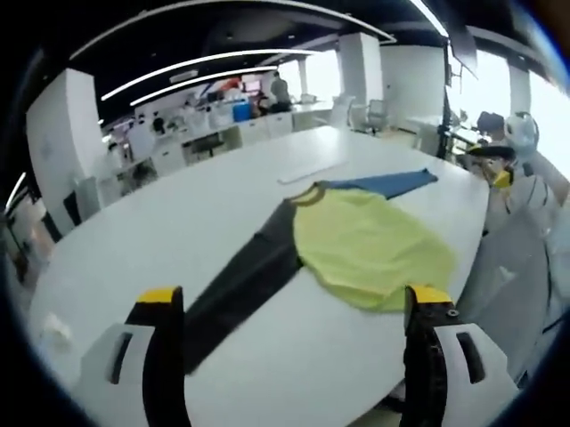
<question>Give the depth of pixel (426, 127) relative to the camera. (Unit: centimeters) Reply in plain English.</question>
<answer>The camera is separated from pixel (426, 127) by 174.7 cm.</answer>
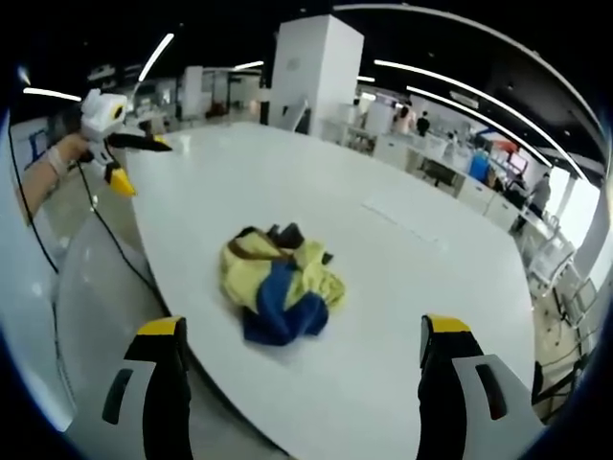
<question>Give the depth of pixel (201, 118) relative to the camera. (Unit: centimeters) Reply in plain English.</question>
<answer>The camera is separated from pixel (201, 118) by 606.3 cm.</answer>
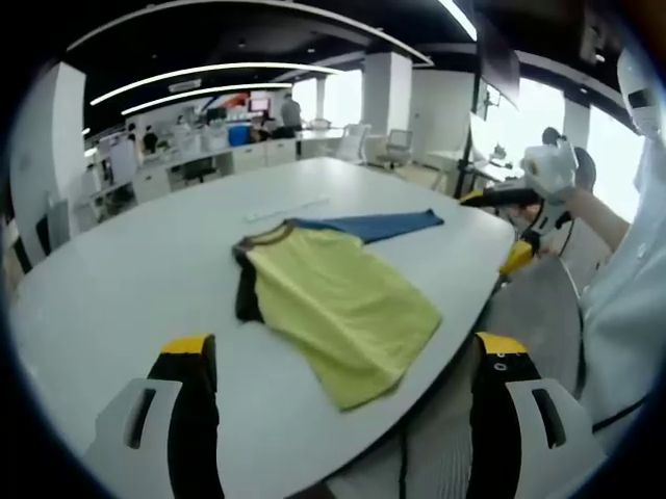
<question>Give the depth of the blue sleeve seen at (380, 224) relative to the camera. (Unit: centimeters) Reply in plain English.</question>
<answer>The camera is separated from the blue sleeve seen at (380, 224) by 59.7 cm.</answer>
